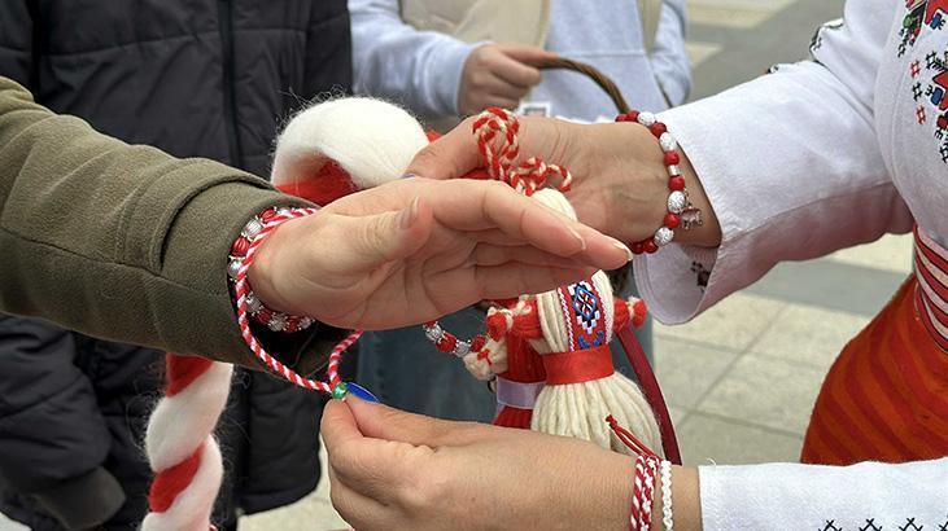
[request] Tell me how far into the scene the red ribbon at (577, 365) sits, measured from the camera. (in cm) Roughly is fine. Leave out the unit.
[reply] 94
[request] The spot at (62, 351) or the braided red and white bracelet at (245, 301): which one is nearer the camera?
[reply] braided red and white bracelet at (245, 301)
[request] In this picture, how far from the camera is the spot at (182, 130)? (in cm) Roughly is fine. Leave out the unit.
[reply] 138
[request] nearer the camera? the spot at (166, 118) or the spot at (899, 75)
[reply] spot at (899, 75)
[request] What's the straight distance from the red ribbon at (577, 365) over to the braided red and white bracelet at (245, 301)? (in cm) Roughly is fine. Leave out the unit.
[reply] 18
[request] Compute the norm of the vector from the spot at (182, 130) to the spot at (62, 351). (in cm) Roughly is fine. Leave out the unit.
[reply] 19
